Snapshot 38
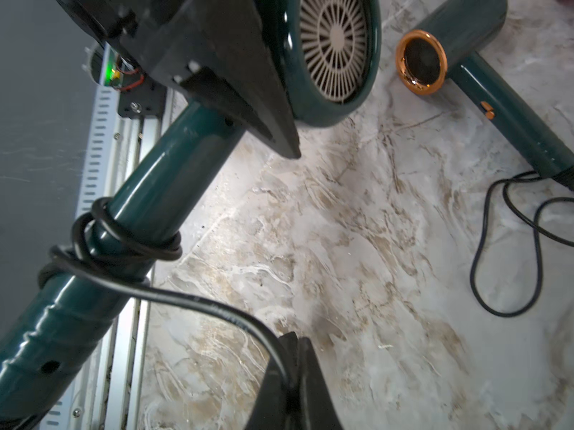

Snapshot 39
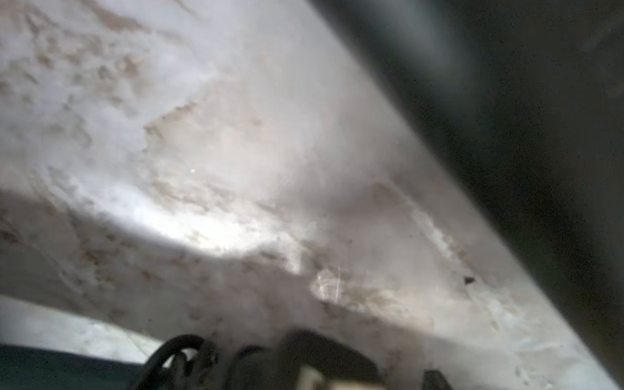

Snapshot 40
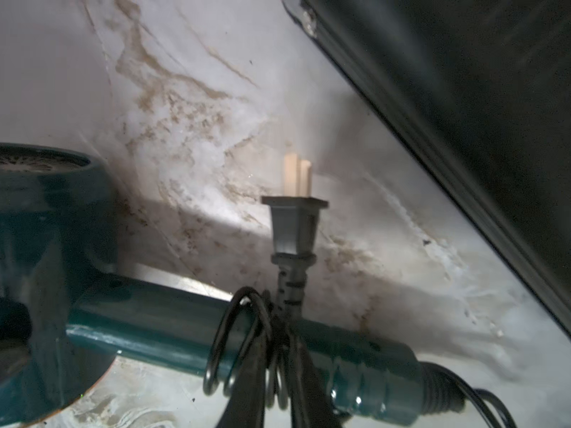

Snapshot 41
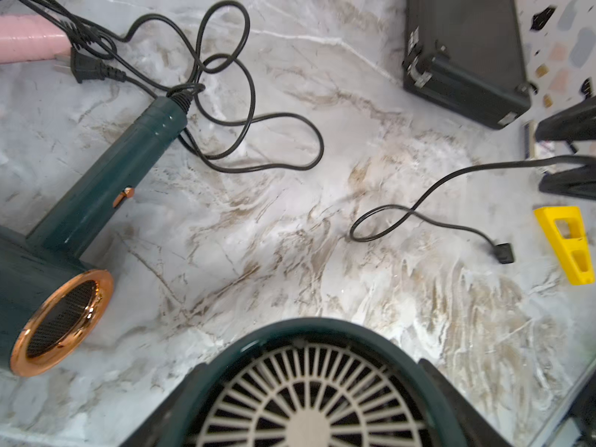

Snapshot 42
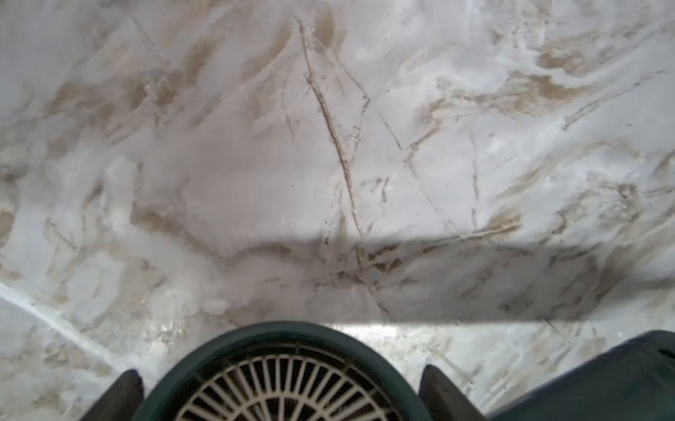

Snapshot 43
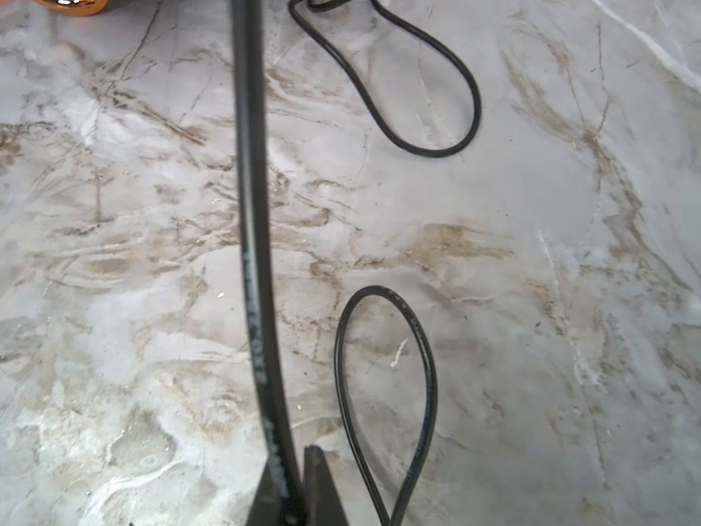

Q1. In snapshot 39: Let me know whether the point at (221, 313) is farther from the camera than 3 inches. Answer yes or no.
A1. Yes.

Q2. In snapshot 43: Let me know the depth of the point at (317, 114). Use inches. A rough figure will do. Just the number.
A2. 10

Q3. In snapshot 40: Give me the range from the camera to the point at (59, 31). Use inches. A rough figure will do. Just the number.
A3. 5

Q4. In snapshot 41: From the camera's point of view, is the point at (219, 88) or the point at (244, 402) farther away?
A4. point at (219, 88)

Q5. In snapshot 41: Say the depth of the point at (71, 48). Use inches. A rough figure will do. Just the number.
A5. 11

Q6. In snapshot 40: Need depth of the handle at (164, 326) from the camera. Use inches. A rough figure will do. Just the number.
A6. 4

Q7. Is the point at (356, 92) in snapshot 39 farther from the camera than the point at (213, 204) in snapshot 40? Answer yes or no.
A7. No.

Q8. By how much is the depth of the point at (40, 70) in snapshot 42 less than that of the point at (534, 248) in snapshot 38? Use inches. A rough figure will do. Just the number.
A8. 7

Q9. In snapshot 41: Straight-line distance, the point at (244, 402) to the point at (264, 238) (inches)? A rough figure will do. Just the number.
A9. 9

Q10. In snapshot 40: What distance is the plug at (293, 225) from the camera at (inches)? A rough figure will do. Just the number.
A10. 4

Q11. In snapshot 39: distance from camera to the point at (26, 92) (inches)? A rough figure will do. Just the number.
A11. 4

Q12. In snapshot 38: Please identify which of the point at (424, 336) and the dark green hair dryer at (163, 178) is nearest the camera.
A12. dark green hair dryer at (163, 178)

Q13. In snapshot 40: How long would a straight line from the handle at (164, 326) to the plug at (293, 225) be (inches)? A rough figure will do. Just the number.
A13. 3

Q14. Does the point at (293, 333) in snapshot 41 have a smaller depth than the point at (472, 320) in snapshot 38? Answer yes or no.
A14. Yes.

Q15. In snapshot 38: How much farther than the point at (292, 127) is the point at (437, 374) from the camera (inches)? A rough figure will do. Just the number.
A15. 7

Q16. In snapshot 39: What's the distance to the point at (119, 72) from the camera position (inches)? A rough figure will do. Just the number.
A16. 4

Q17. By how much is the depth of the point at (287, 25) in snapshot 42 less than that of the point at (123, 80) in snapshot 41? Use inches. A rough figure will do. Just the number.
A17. 7

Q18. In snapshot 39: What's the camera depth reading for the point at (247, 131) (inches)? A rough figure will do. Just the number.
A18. 4

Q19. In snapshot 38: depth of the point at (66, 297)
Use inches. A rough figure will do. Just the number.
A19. 5

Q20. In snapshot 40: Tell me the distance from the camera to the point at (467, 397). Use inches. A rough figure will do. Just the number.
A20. 5

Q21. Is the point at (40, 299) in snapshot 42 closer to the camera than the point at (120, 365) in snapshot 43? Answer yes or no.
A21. Yes.

